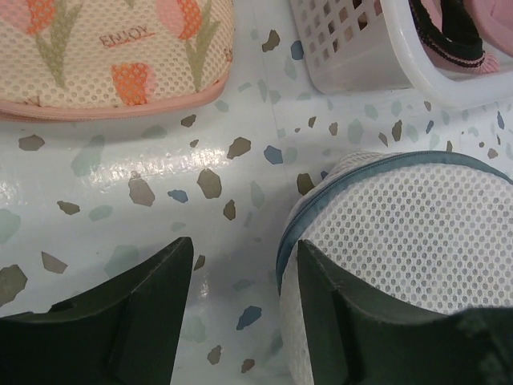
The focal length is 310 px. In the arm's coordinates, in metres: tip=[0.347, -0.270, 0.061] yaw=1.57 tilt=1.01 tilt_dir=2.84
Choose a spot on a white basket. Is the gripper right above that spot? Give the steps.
White basket: pixel (377, 55)
Going straight down, the gripper lands at: (213, 242)
Error right in the picture ≈ 0.058 m
Error up in the picture ≈ 0.094 m
Picture right, in the arm's axes = (cos(yaw), sin(yaw)) = (cos(1.57), sin(1.57)) = (0.001, 1.000)
Picture up, in the arm's axes = (-sin(yaw), cos(yaw)) = (-1.000, 0.001)
Move = error right · picture right + error up · picture up = 0.058 · (0.001, 1.000) + 0.094 · (-1.000, 0.001) = (-0.094, 0.058) m
Target = tip + move = (0.347, -0.270) + (-0.094, 0.058) = (0.253, -0.212) m
Distance to move = √((-0.094)² + 0.058²) = 0.110 m
Lined up (within 0.02 m)? 0.110 ≥ 0.02, so no
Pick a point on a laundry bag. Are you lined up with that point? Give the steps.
Laundry bag: pixel (394, 264)
Going straight down, the gripper lands at: (213, 242)
Error right in the picture ≈ 0.067 m
Error up in the picture ≈ -0.009 m
Picture right, in the arm's axes = (cos(yaw), sin(yaw)) = (cos(1.57), sin(1.57)) = (0.001, 1.000)
Picture up, in the arm's axes = (-sin(yaw), cos(yaw)) = (-1.000, 0.001)
Move = error right · picture right + error up · picture up = 0.067 · (0.001, 1.000) + (-0.009) · (-1.000, 0.001) = (0.009, 0.067) m
Target = tip + move = (0.347, -0.270) + (0.009, 0.067) = (0.356, -0.203) m
Distance to move = √(0.009² + 0.067²) = 0.068 m
Lined up (within 0.02 m)? 0.068 ≥ 0.02, so no
